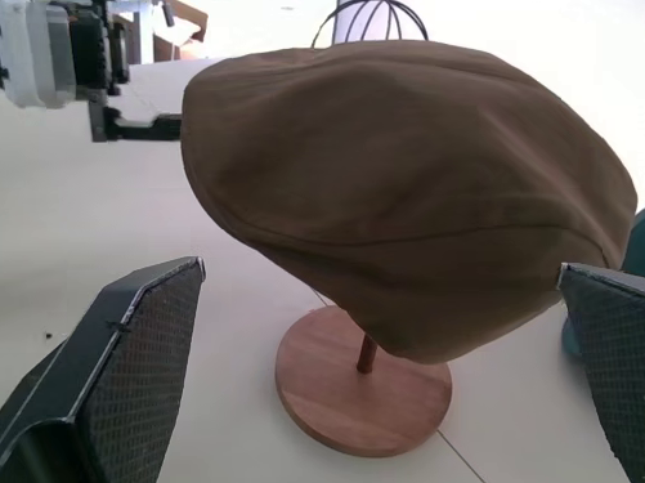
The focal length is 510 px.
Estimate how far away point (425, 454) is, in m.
0.36
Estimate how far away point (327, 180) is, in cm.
22.4
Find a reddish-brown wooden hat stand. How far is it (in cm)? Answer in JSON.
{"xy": [375, 405], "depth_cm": 37.7}
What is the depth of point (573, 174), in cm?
22.7
